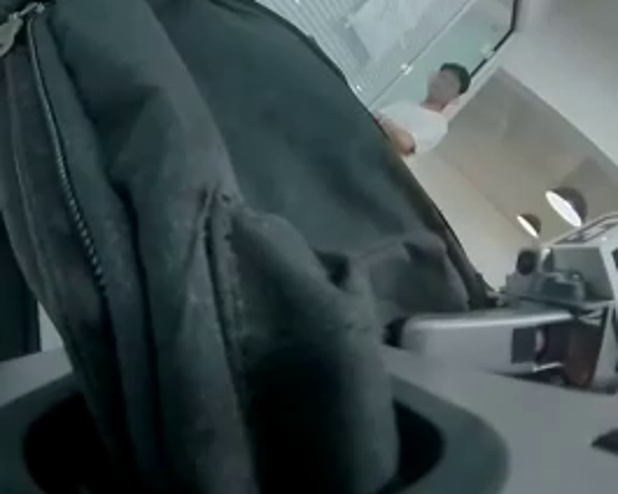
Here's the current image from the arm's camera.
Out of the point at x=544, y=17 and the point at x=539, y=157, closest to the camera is the point at x=544, y=17.
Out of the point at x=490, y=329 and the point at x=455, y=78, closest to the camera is the point at x=490, y=329.
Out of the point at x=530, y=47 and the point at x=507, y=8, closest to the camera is the point at x=507, y=8.
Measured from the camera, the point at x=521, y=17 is 1.85 m away.
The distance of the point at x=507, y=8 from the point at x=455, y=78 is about 0.65 m.
